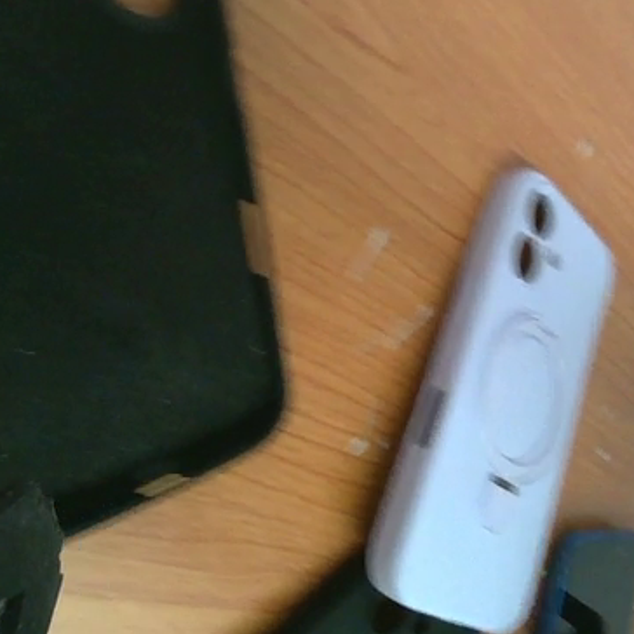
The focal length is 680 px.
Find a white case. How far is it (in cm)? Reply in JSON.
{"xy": [474, 485], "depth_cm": 21.4}
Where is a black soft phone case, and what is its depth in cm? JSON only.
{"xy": [61, 128], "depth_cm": 14.6}
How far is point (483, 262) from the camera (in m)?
0.225
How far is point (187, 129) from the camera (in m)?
0.164
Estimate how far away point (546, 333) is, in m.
0.244
